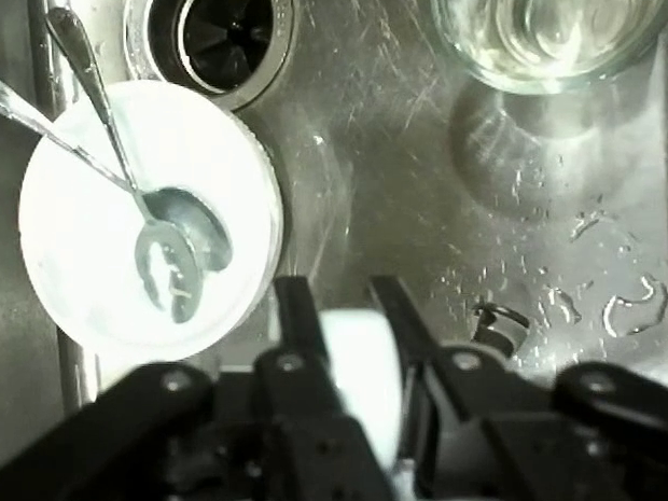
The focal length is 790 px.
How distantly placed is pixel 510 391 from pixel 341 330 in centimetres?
3.3

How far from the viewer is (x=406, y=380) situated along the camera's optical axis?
0.139 m

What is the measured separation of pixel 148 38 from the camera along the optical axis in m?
0.503

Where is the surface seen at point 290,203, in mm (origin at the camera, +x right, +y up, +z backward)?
(-27, 29, -484)

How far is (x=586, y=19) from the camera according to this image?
1.307 ft

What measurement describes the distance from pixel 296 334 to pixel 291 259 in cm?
34.6

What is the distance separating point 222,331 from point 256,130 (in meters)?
0.130

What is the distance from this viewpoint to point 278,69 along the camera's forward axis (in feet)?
1.572

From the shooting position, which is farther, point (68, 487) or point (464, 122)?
point (464, 122)

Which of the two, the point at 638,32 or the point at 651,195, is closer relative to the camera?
the point at 638,32

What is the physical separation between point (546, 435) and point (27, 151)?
46.1 cm

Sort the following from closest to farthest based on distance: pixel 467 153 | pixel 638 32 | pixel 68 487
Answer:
pixel 68 487 → pixel 638 32 → pixel 467 153

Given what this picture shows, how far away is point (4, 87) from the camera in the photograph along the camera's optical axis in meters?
0.437

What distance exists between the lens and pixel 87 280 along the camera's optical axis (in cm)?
47.2

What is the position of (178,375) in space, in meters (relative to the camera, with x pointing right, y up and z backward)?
(-0.024, -0.020, -0.122)

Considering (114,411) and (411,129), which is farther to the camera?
(411,129)

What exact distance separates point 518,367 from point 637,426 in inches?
13.15

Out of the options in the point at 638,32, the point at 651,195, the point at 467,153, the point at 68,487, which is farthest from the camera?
the point at 467,153

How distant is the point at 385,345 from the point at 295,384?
29mm

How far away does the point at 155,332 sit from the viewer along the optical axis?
1.526 feet

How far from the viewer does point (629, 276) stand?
425 millimetres

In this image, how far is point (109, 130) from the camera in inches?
17.47

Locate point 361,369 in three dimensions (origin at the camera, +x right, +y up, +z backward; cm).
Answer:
(0.4, -2.1, -14.0)
